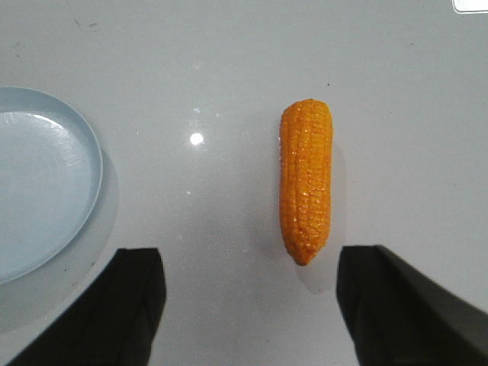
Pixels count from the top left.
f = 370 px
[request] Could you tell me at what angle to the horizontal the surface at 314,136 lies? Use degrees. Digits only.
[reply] 13
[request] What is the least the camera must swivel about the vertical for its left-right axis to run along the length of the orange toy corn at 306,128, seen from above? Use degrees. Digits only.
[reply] 85
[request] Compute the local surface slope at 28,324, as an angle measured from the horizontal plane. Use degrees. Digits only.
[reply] 0
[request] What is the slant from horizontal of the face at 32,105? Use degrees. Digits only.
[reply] 39
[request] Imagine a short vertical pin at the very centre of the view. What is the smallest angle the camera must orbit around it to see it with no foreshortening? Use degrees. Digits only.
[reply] 66
